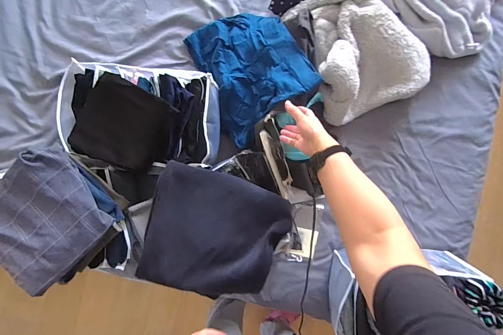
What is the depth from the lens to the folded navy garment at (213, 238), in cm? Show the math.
Opposite edges: (153, 196), (290, 231)
Physical span across the line of sight ≈ 28.9 cm
Span in the image = √((290 − 153)² + (231 − 196)²) = 141 px
Focal length ≈ 270 px
Depth = focal length × physical span / span in the image = 270 × 28.9 / 141 = 55.3 cm
